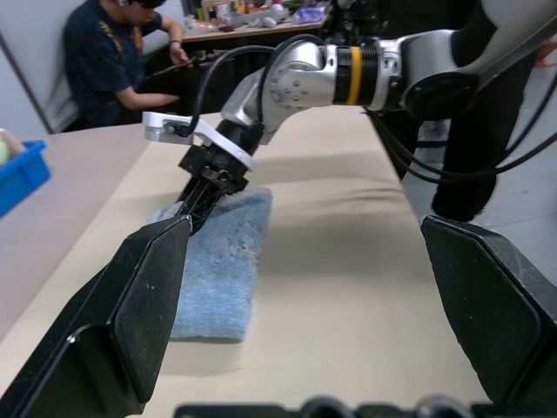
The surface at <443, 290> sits 9 centimetres from the camera.
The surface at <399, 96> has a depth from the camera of 33 centimetres.
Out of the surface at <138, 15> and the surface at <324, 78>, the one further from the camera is the surface at <138, 15>.
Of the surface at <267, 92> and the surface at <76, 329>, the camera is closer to the surface at <76, 329>.
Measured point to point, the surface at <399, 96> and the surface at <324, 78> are 8 centimetres apart.
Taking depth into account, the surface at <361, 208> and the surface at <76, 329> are 34 centimetres apart.
